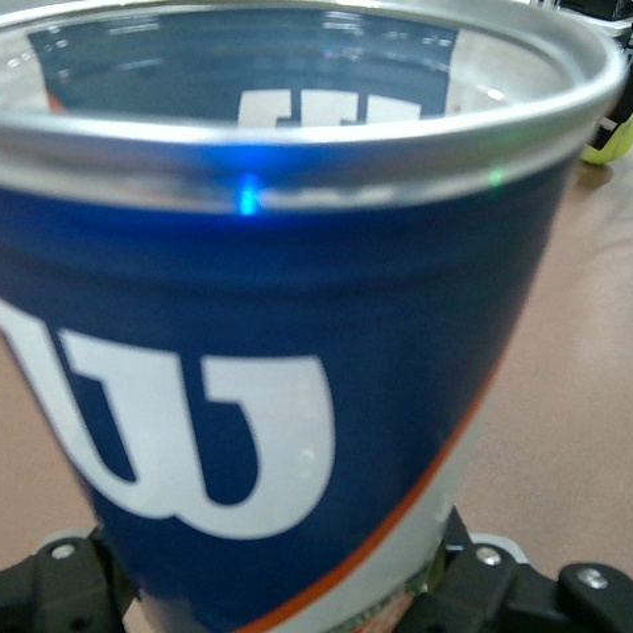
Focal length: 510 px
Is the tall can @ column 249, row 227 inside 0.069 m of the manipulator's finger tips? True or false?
false
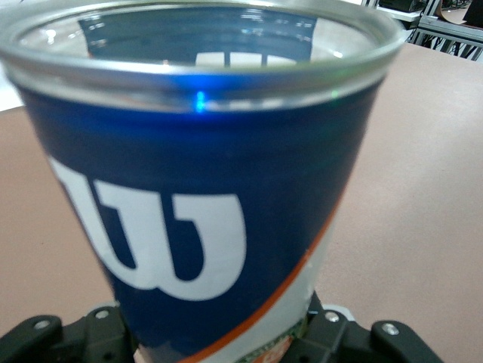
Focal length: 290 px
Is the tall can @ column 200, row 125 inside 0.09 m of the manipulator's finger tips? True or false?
false
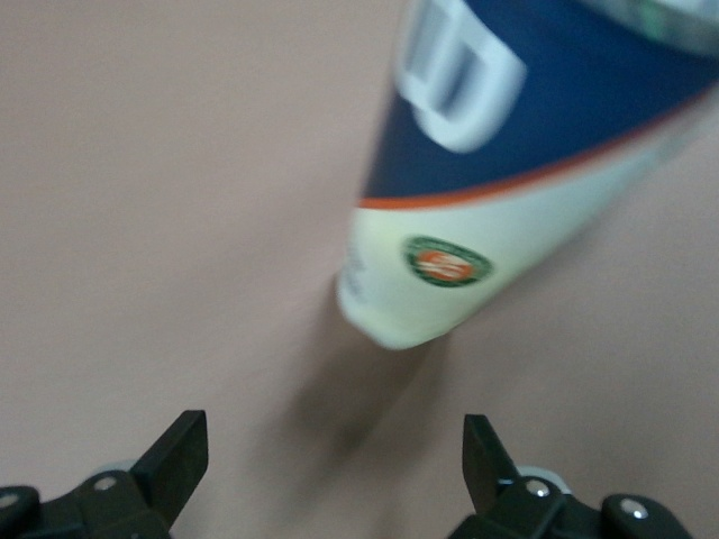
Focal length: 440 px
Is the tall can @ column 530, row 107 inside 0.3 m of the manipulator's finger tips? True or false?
true
